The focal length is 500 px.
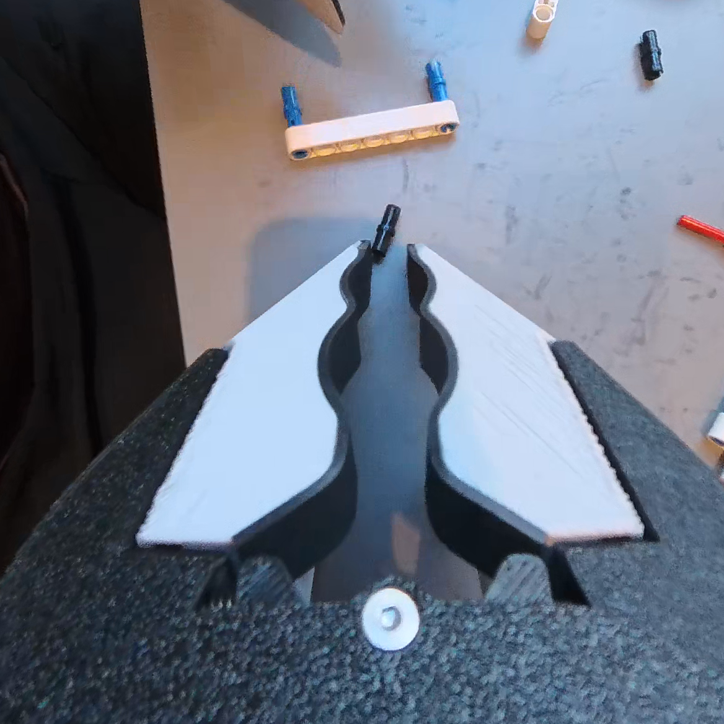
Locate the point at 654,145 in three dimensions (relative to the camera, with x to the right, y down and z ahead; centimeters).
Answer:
(9.7, -7.3, 15.0)

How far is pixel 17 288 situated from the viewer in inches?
8.92

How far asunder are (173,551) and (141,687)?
0.02m

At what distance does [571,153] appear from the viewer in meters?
0.15

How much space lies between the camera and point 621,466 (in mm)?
73

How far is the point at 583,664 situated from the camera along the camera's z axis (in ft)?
0.17

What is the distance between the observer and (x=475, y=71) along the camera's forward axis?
6.11 inches

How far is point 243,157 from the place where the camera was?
0.513ft

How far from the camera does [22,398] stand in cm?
23.2

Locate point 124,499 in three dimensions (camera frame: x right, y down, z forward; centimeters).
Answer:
(-3.1, 1.7, 7.3)

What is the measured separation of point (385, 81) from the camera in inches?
6.16

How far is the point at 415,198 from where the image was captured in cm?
15.3

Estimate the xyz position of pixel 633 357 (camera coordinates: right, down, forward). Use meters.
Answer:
(0.082, -0.003, 0.145)
